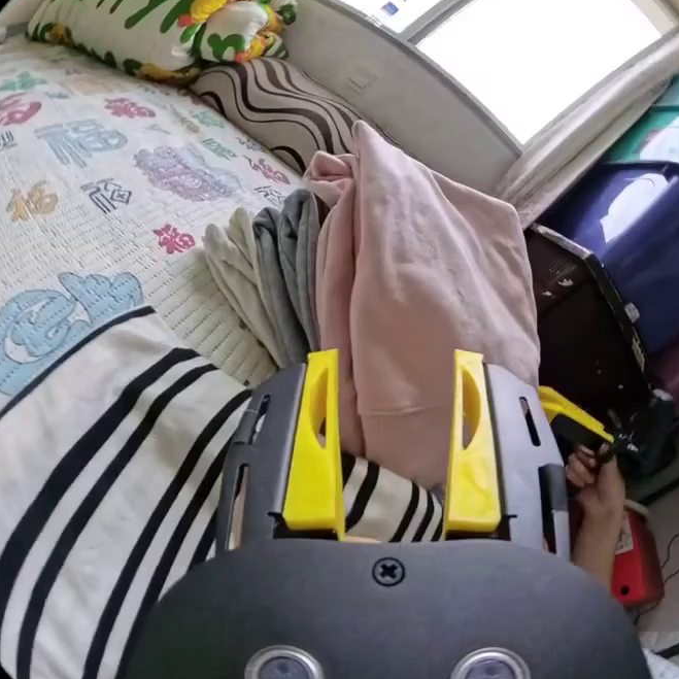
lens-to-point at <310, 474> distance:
7.3 centimetres.
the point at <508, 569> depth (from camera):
3.8 centimetres.
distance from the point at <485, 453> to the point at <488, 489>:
1.1 centimetres.
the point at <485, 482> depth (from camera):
6.2 centimetres.
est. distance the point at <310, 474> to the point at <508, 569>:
5.2 centimetres.
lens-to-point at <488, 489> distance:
6.0 centimetres.
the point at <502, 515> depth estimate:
5.4 centimetres.
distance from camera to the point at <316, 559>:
4.8 centimetres.
